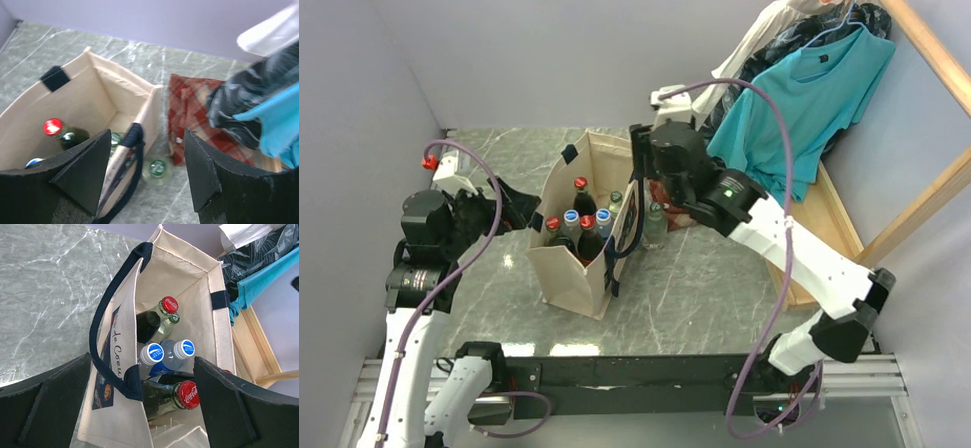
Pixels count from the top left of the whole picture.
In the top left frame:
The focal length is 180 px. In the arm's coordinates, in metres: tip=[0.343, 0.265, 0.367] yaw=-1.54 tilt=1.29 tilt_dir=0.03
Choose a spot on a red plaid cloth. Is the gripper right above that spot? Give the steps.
Red plaid cloth: at (196, 112)
Going straight down, the gripper lands at: (152, 164)
Error right in the image ≈ 0.117 m
Error up in the image ≈ 0.155 m
Image right, in the arm's axes = (cos(yaw), sin(yaw)) = (cos(-1.54), sin(-1.54)) = (0.031, -1.000)
Image up, in the arm's axes = (-sin(yaw), cos(yaw)) = (1.000, 0.031)
Move = error right × image right + error up × image up = 0.117 × (0.031, -1.000) + 0.155 × (1.000, 0.031) = (0.159, -0.112) m
Target = tip + move = (0.343, 0.265) + (0.159, -0.112) = (0.502, 0.153) m
Length of the move = √(0.159² + (-0.112)²) = 0.194 m
Lined up (within 0.02 m)? 0.194 ≥ 0.02, so no
